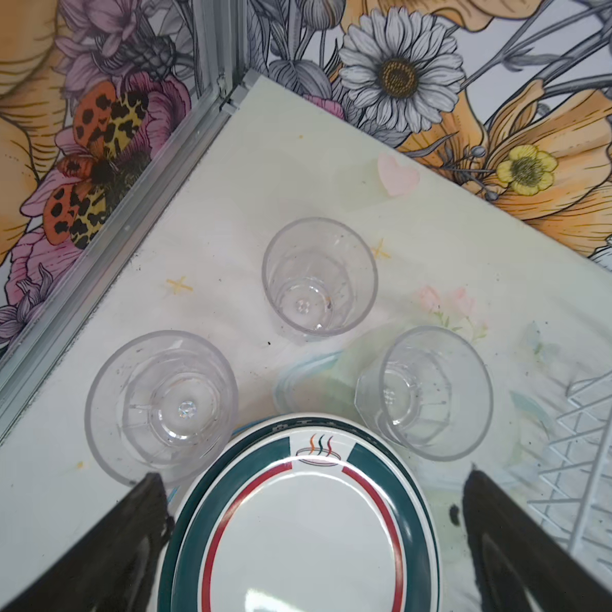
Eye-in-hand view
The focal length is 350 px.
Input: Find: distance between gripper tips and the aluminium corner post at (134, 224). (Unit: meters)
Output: 0.336 meters
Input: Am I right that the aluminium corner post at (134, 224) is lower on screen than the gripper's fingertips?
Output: no
